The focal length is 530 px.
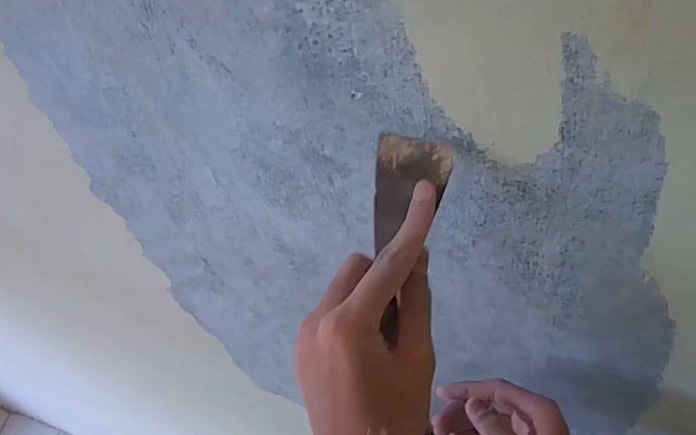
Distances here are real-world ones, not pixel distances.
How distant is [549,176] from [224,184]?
250 mm

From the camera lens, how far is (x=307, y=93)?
337 millimetres

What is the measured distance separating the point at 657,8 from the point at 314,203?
0.278 metres

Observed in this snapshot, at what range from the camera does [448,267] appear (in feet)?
1.336

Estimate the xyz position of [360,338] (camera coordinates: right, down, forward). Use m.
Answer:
(0.006, 0.063, 0.271)

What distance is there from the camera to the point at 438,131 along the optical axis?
325mm

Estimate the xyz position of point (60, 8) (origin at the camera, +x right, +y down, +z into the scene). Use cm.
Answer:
(-21.7, -16.1, 33.4)

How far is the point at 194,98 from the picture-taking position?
1.200 feet

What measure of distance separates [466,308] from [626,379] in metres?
0.193

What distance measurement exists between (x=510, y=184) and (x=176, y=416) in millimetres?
870

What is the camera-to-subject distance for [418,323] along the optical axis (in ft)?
0.971

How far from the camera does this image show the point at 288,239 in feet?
1.460

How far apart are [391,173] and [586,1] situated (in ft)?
0.503

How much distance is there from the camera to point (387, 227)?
32.3cm

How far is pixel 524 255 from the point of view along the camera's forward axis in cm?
37.6

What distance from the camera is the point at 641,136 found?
27.9 cm

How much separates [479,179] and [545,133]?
5.8 cm

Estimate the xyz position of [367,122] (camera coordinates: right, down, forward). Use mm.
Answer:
(12, -62, 339)
